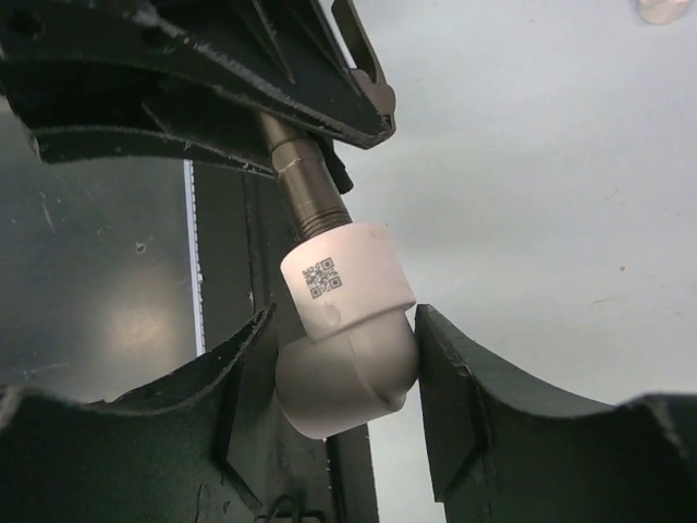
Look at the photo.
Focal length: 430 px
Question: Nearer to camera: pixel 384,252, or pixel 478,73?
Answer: Pixel 384,252.

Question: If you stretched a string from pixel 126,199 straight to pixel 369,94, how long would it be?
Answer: 15.9 inches.

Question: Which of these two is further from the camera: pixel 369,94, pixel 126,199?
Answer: Pixel 126,199.

